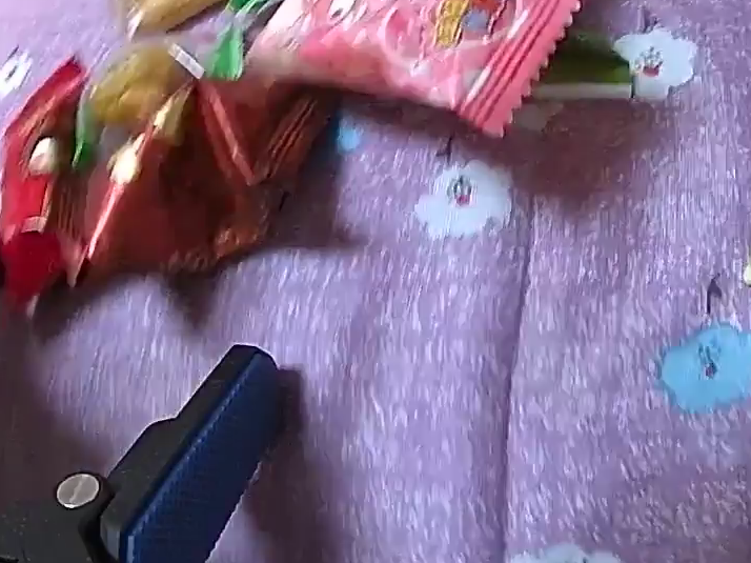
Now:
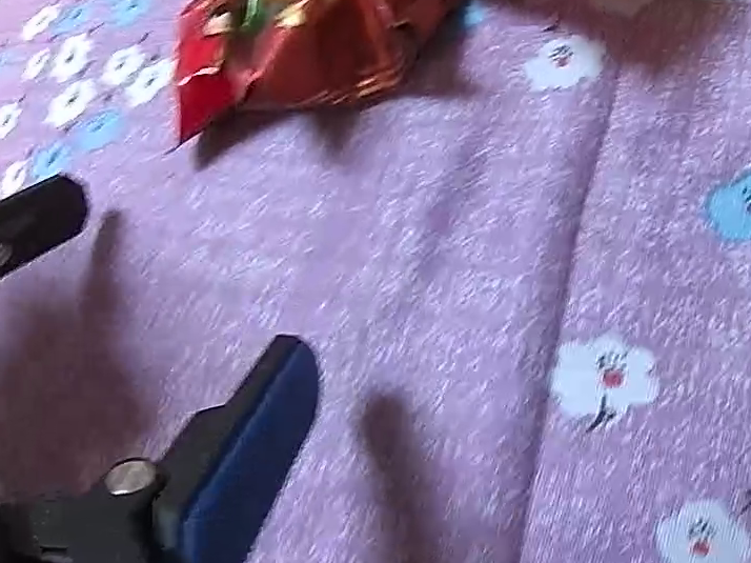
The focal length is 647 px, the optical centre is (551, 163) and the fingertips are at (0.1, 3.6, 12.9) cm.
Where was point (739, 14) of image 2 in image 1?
[668, 121]
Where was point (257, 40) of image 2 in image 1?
[89, 186]
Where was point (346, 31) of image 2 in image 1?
[194, 175]
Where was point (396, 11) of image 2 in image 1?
[253, 152]
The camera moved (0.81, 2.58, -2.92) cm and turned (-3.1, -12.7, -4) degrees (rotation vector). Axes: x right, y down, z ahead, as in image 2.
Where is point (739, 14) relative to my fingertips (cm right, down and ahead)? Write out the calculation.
In image 1: (668, 121)
Lens distortion: too large to triangulate
Depth by eye: about 16.5 cm
Right of the camera: about 5.0 cm
Down from the camera: about -4.0 cm
From the fingertips = (right, down, depth) - fingertips = (5.0, -4.0, 16.5) - (0.1, 3.6, 12.9) = (4.9, -7.6, 3.6) cm
Would the fingertips close on that exact spot? no
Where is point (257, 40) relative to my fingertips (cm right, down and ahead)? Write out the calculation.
In image 1: (89, 186)
Lens distortion: too large to triangulate
Depth by eye: about 16.7 cm
Right of the camera: about -8.3 cm
Down from the camera: about -3.5 cm
From the fingertips = (right, down, depth) - fingertips = (-8.3, -3.5, 16.7) - (0.1, 3.6, 12.9) = (-8.4, -7.1, 3.8) cm
Would the fingertips close on that exact spot? no
